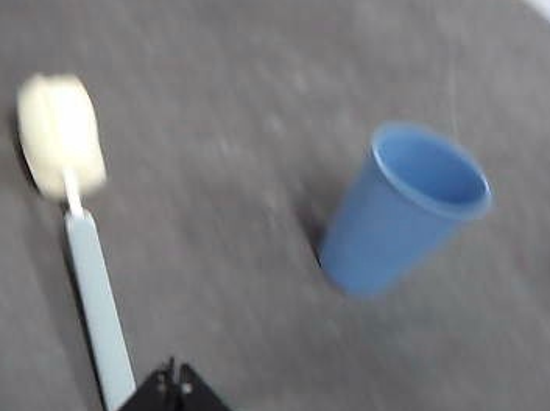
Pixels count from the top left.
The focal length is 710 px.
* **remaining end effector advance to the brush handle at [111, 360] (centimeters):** 24
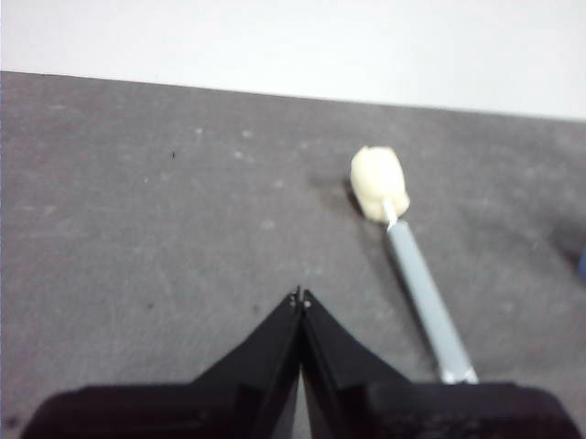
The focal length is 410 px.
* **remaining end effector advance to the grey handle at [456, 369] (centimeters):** 10
